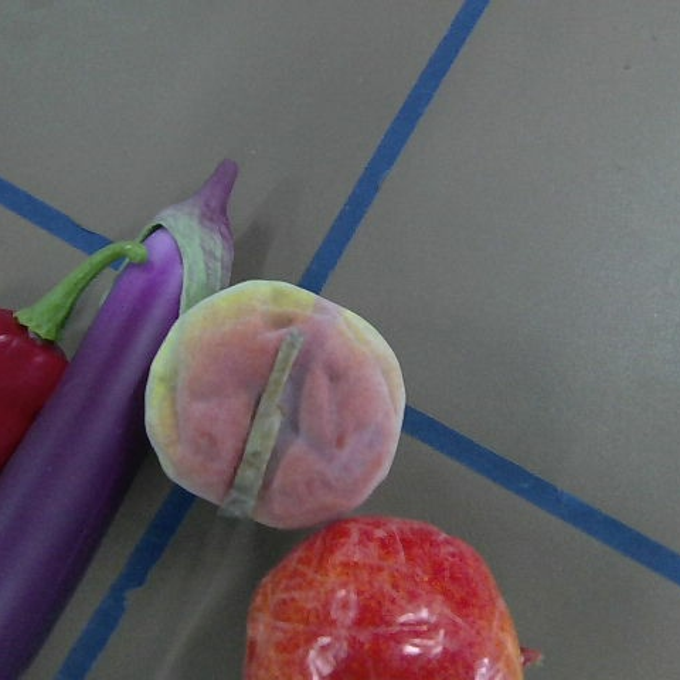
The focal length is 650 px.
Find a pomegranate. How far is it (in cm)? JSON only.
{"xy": [383, 609], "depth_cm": 17.3}
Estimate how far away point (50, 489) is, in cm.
20.4
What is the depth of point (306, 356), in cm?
18.8
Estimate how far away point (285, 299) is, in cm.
19.6
